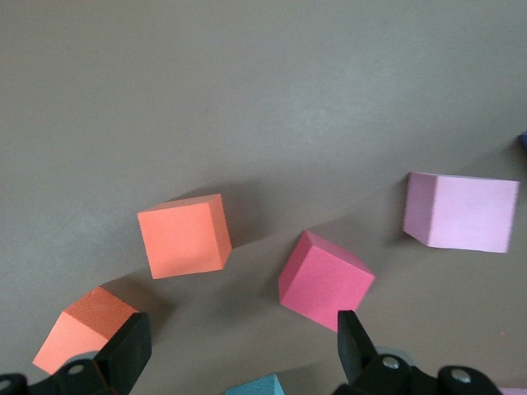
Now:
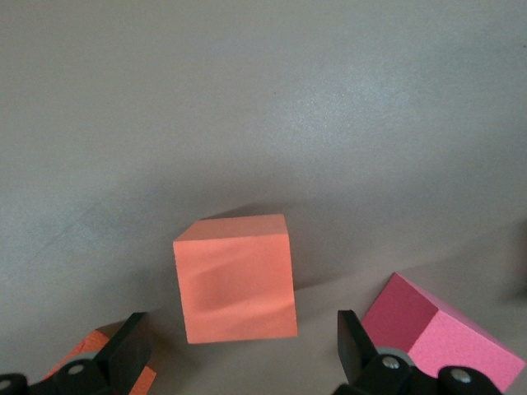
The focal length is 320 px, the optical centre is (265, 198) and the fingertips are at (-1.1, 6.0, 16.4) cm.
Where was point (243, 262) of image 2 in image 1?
[183, 223]
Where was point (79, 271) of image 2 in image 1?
[84, 245]
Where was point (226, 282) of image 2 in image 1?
[173, 237]
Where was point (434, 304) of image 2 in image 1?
[313, 242]
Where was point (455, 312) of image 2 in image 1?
[335, 249]
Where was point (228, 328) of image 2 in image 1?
[177, 267]
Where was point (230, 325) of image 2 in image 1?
[178, 264]
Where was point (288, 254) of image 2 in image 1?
[211, 216]
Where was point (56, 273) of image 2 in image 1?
[69, 248]
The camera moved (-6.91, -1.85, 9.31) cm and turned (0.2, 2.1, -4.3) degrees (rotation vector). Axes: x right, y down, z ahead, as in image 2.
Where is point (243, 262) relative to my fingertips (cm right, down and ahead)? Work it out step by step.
Same point in image 1: (183, 223)
Lens distortion: small
Corrected for the turn = (183, 223) rotated by (-0.2, -2.1, 4.3) degrees = (169, 218)
Shift in x = 169 - 243 = -74 px
Pixels from centre = 169 - 265 = -96 px
Depth = (focal length * move right - pixels from centre * move ahead) / shift = (320 * (-6.91) - (-96) * 9.31) / (-74) = (-2211.2 - (-893.76)) / (-74) = -1317.44 / (-74) = 17.8 cm
Right of the camera = (x - centre x) * depth / focal length = (243 - 265) * 17.8 / 320 = -1.2 cm
Down from the camera = (y - centre y) * depth / focal length = (262 - 198) * 17.8 / 320 = 3.6 cm
Offset = (right, down, depth) - fingertips = (-1.2, 3.6, 17.8) - (-1.1, 6.0, 16.4) = (-0.1, -2.4, 1.4) cm
Between the fingers? no
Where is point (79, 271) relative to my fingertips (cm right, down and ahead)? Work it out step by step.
Same point in image 1: (84, 245)
Lens distortion: small
Corrected for the turn = (84, 245) rotated by (-0.2, -2.1, 4.3) degrees = (65, 233)
Shift in y = 233 - 271 = -38 px
Pixels from centre = 233 - 198 = 35 px
Depth = (focal length * move down - pixels from centre * move ahead) / shift = (320 * (-1.85) - 35 * 9.31) / (-38) = (-592 - 325.85) / (-38) = -917.85 / (-38) = 24.2 cm
Right of the camera = (x - centre x) * depth / focal length = (79 - 265) * 24.2 / 320 = -14.1 cm
Down from the camera = (y - centre y) * depth / focal length = (271 - 198) * 24.2 / 320 = 5.5 cm
Offset = (right, down, depth) - fingertips = (-14.1, 5.5, 24.2) - (-1.1, 6.0, 16.4) = (-13.0, -0.5, 7.8) cm
Between the fingers? no
